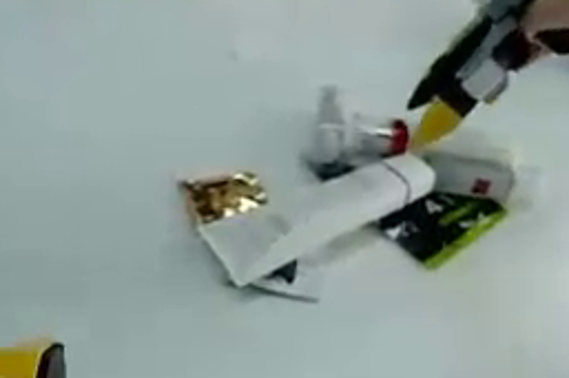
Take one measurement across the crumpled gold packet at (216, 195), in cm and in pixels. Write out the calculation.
True span ≈ 6.0 cm
Edge pixels: (189, 204), (259, 182)
Span in the image = √((259 - 189)² + (204 - 182)²) = 73 px
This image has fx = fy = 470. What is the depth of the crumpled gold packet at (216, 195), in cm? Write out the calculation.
Distance from the camera = focal length × true span / span in the image = 470 × 6.0 / 73 = 38.6 cm
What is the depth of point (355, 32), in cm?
76.8
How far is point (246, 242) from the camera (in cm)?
30.0
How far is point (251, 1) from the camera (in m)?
0.846
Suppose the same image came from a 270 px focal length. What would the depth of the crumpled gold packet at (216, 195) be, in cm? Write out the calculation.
Distance from the camera = focal length × true span / span in the image = 270 × 6.0 / 73 = 22.2 cm
